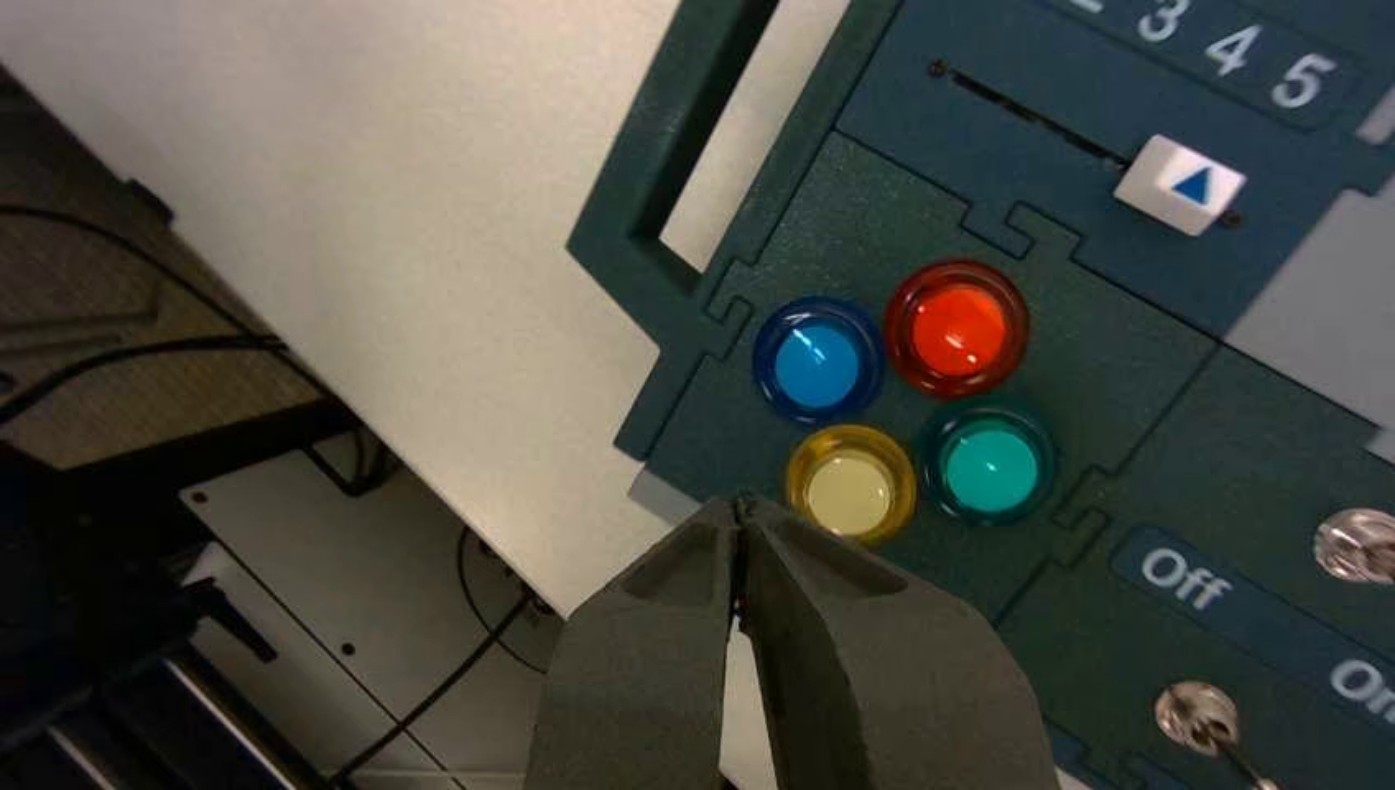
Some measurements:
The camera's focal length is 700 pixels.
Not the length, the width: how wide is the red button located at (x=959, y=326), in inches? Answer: 1.3
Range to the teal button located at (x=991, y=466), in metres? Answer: 0.162
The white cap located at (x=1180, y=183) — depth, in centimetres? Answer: 13.6
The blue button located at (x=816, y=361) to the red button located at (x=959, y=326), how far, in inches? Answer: 1.3
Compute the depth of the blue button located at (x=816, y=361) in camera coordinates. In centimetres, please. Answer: 16.9
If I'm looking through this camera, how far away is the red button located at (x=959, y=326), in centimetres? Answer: 15.9
